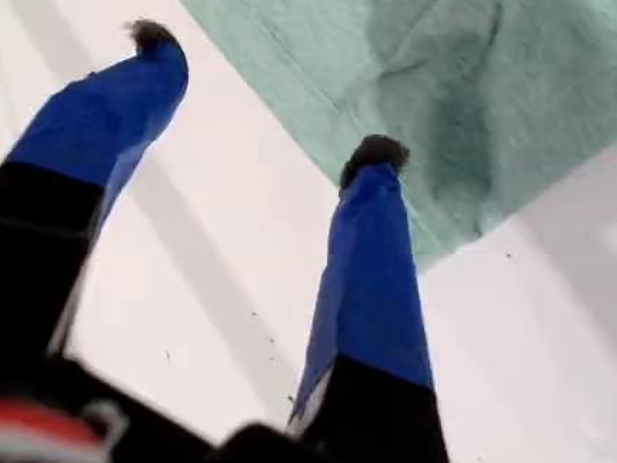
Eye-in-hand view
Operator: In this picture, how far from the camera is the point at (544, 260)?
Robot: approximately 8.0 in
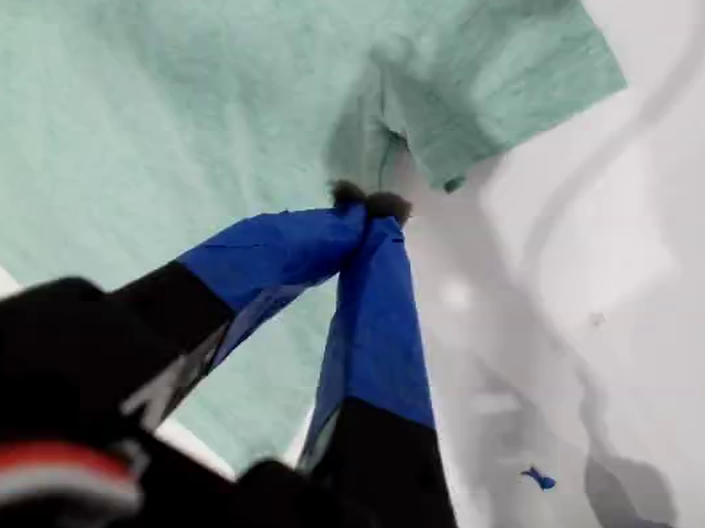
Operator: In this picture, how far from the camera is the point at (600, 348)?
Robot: approximately 10.6 in
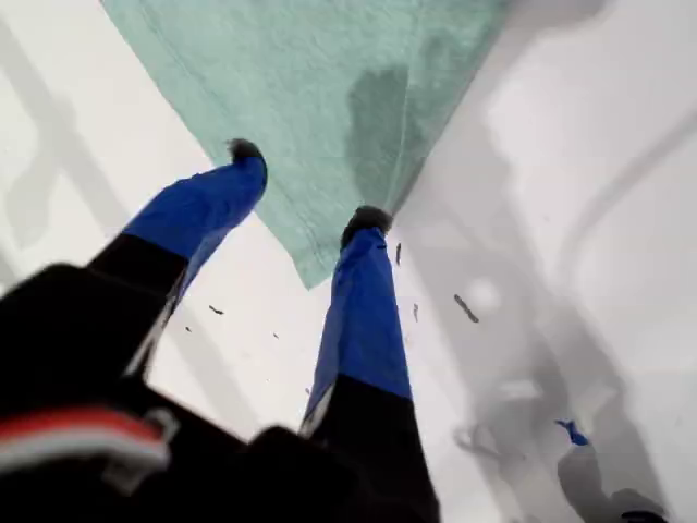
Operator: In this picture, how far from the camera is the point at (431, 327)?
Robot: approximately 10.0 in
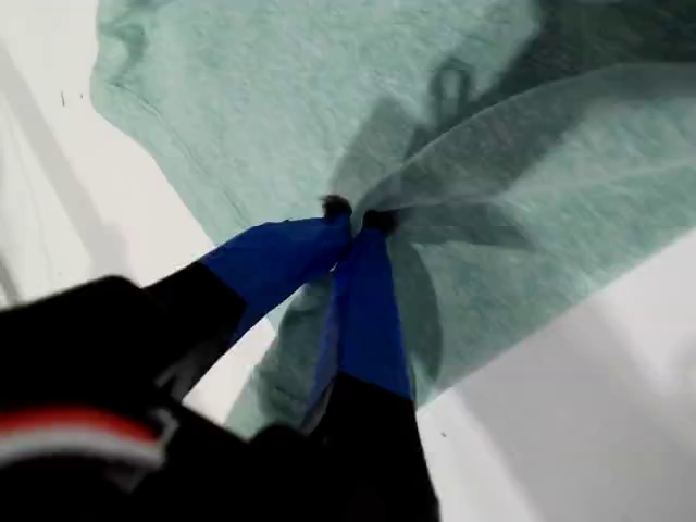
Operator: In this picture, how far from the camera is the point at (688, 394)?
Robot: approximately 4.8 in
